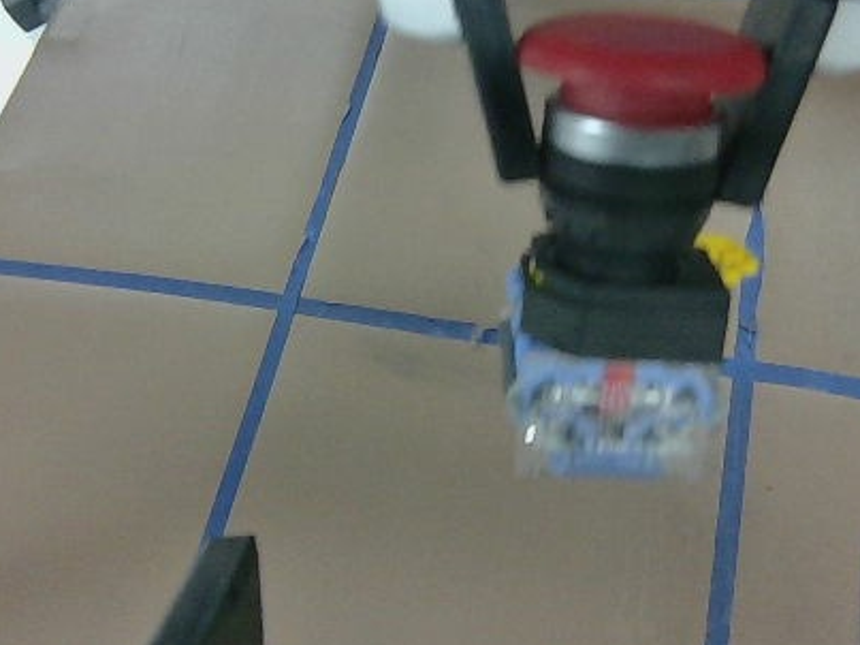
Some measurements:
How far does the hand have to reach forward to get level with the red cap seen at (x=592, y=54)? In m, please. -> ~0.052 meters
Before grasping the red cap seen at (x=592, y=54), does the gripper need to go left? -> no
